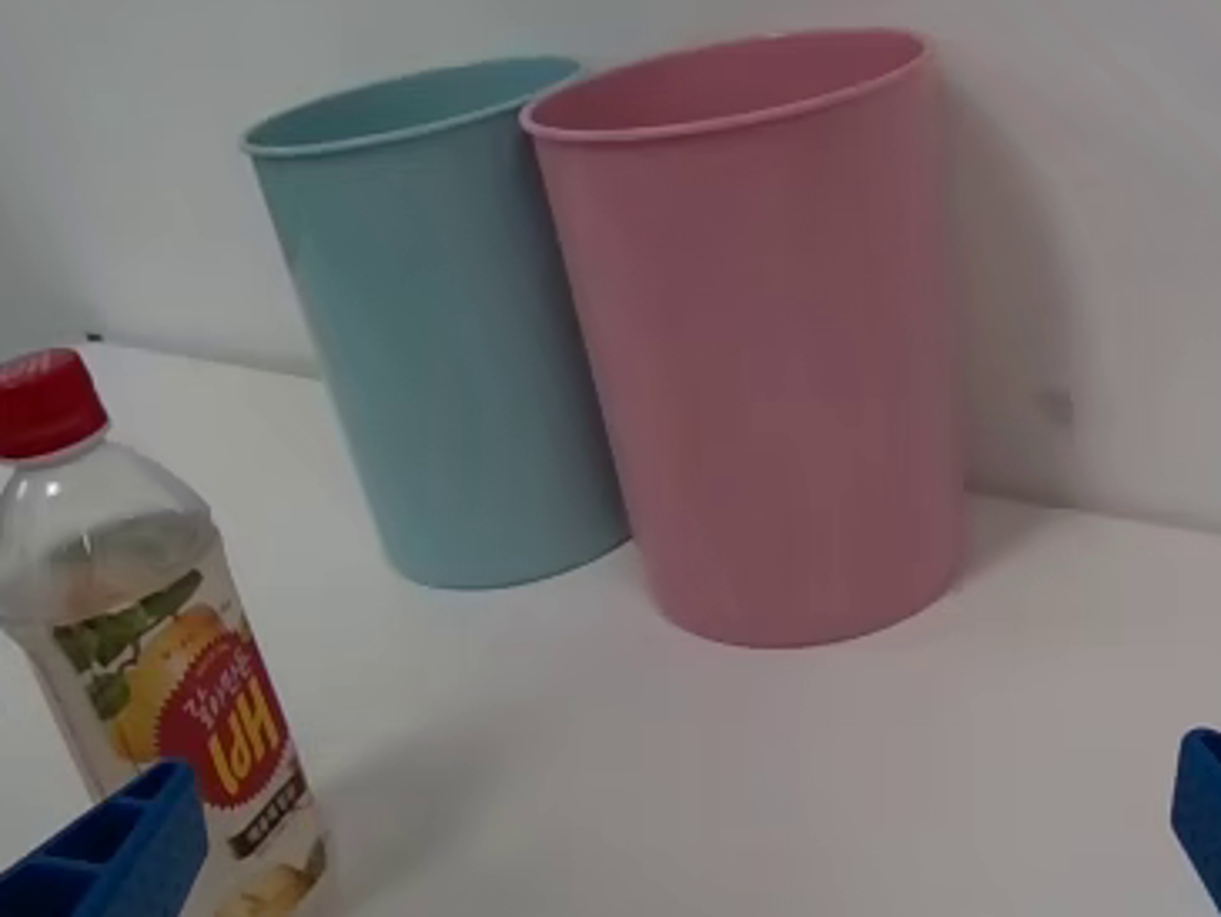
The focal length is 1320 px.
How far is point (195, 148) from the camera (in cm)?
93.4
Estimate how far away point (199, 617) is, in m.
0.404
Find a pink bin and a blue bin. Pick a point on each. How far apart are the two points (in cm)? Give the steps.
Pink bin: at (757, 329), depth: about 49.1 cm
Blue bin: at (449, 326), depth: about 58.0 cm
Gap in the image plane: about 13.0 cm
Depth gap = 58.0 - 49.1 = 8.9 cm
Total distance = sqrt(gap in the image plane^2 + depth gap^2) = sqrt(13.0^2 + 8.9^2) = 15.8 cm
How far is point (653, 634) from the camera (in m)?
0.580
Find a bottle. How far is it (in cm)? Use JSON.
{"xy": [158, 711], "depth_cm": 39.9}
